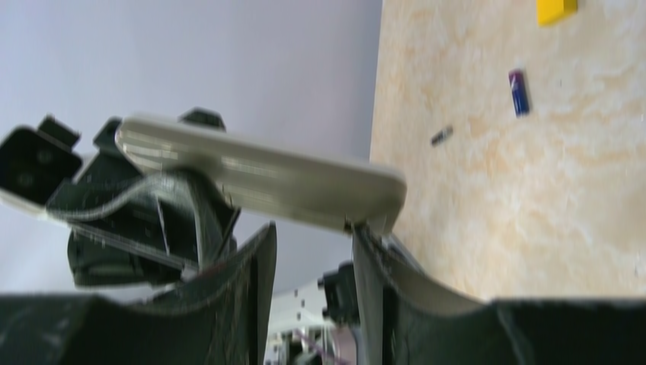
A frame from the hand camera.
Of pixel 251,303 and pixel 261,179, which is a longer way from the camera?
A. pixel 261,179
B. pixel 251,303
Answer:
A.
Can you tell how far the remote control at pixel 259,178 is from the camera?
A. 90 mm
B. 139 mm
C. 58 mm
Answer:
B.
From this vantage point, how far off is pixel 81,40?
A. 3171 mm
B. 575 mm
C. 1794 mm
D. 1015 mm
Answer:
B.
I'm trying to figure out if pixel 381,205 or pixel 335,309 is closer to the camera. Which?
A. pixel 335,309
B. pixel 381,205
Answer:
B.
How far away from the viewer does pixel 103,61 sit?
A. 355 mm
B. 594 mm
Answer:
B.
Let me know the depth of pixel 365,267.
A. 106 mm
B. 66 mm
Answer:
A.
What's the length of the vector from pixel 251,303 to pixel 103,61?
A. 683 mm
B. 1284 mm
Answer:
A.
